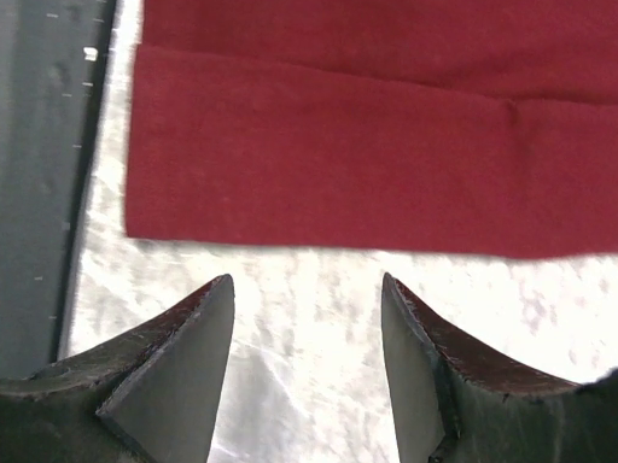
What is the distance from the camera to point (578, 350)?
258 mm

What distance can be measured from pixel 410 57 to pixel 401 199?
7.0 centimetres

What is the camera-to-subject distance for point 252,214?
0.227 meters

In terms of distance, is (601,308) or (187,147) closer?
(187,147)

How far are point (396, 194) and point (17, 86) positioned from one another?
0.180m

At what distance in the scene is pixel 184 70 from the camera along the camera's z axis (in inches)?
8.60

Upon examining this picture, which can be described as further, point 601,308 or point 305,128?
point 601,308

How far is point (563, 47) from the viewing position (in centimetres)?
24.0

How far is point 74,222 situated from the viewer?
0.220 m

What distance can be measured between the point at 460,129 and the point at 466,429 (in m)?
0.200

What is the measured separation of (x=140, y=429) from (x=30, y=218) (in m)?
0.174

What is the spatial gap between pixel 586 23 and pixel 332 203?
0.163m

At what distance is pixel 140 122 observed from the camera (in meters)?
0.217

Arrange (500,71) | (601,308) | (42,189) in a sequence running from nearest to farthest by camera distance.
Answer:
(42,189), (500,71), (601,308)

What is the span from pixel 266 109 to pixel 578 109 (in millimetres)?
162

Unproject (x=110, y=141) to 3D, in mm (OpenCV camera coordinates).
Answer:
(-91, -41, 220)

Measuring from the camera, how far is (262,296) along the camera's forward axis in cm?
23.4

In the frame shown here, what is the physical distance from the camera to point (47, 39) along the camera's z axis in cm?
21.1

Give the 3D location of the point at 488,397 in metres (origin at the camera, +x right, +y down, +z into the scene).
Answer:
(0.021, 0.020, 0.055)

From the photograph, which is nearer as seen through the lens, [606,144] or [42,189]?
[42,189]

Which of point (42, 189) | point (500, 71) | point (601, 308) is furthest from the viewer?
point (601, 308)

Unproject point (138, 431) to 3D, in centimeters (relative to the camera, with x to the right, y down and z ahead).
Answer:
(-2.7, 3.2, 7.6)

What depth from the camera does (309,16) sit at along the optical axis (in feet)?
0.735
